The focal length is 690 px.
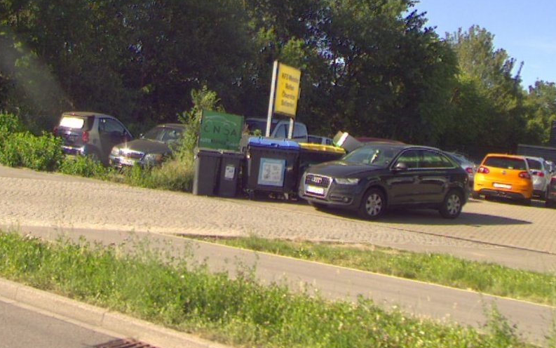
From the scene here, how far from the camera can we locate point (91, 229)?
9.94 metres

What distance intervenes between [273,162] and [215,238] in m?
5.90

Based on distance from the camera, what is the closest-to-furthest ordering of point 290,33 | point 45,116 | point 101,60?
point 45,116, point 101,60, point 290,33

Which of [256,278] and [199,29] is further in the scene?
[199,29]

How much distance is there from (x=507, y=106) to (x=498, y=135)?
2.65 metres

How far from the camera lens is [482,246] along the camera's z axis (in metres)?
13.1

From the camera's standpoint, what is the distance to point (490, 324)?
6.34m

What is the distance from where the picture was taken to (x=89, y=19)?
24.5 m

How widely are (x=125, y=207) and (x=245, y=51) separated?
1715 cm

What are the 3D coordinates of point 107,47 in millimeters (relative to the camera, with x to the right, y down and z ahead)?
(-6220, -4444, 24546)

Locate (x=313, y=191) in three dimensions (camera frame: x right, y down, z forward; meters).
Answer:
(0.72, 0.37, 15.18)

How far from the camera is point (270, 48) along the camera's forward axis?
33.2 metres

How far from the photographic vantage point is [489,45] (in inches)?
2359

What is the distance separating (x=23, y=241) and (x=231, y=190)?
27.6ft

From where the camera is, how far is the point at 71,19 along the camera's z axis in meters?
21.2

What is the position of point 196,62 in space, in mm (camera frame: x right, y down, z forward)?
(-3018, -3927, 25094)

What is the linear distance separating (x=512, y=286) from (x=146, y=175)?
31.0 ft

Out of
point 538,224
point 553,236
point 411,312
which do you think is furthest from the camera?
point 538,224

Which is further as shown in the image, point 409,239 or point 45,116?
point 45,116

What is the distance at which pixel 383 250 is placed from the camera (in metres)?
11.6

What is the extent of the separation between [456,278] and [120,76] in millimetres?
18040

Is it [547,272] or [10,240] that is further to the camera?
[547,272]

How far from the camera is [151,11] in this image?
2464 cm
